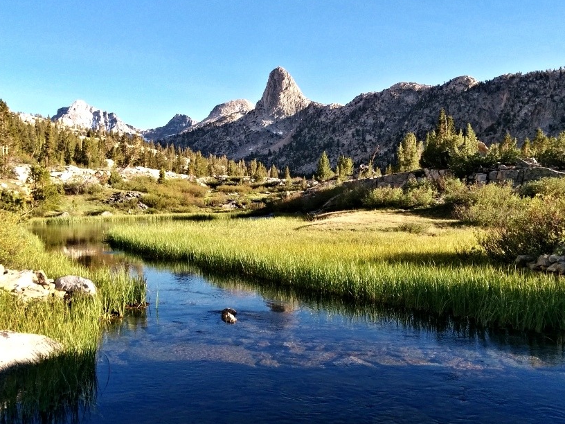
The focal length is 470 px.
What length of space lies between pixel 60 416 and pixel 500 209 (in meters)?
32.4

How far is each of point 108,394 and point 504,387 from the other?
7.83m

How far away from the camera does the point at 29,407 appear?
8277 mm

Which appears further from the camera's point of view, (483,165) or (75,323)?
(483,165)

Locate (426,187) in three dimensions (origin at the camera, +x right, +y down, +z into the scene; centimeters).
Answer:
(1542, -260, 4970)

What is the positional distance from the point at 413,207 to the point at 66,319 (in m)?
37.4

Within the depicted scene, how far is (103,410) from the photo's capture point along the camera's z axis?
8498mm

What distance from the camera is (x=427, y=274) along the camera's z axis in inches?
642

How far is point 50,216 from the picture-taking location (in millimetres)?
69859

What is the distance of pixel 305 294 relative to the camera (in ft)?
59.6

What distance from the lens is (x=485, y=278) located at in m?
15.1

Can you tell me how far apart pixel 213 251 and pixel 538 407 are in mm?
19614

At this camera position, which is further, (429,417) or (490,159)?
(490,159)

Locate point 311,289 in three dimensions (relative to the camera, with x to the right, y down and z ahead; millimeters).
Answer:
(1185, 3129, 18618)

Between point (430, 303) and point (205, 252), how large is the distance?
48.0ft

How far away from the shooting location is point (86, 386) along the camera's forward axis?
9388 millimetres

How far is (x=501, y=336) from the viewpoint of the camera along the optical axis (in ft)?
40.8

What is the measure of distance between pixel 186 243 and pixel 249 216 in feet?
116

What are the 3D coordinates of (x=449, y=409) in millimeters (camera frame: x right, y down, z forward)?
(2988, 3547, 8192)

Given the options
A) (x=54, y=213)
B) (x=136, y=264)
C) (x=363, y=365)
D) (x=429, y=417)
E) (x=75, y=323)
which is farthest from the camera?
(x=54, y=213)

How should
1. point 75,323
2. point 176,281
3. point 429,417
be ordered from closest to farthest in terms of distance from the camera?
point 429,417
point 75,323
point 176,281

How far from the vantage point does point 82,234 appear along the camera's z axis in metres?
44.8

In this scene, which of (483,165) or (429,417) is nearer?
(429,417)
